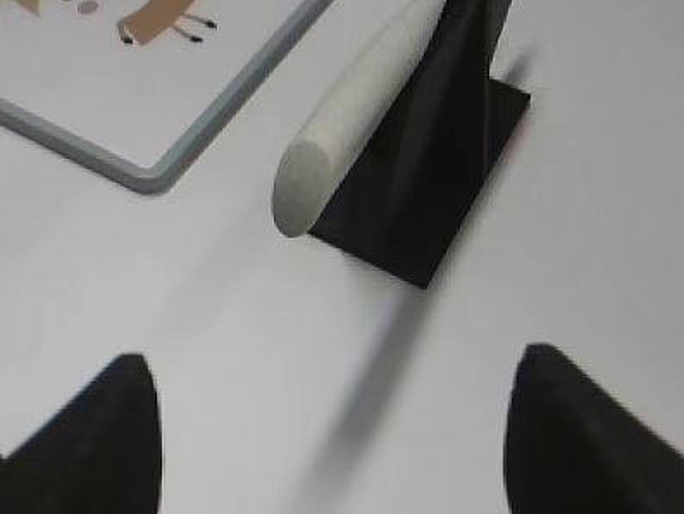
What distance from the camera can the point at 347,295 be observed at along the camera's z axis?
0.41m

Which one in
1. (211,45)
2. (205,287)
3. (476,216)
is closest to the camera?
(205,287)

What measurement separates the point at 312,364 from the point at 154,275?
89 mm

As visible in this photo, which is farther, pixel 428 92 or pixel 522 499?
pixel 428 92

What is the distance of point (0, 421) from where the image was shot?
357mm

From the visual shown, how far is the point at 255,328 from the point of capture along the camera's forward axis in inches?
15.51

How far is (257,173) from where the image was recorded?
1.471 feet

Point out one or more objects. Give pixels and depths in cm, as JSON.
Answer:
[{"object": "knife", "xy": [362, 102], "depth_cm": 27.9}]

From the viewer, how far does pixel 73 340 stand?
38.1 cm

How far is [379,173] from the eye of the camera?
36.7 centimetres

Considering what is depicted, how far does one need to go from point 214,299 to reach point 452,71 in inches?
6.00

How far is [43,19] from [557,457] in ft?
1.52

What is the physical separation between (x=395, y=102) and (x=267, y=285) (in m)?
0.12

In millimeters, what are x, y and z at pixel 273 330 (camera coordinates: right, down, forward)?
(-32, 34, 394)

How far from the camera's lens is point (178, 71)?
475mm

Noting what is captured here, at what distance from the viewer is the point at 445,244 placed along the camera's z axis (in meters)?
0.43

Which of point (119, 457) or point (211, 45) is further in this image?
point (211, 45)

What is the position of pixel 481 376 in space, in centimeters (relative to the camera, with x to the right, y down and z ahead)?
(6.4, 5.5, 39.0)
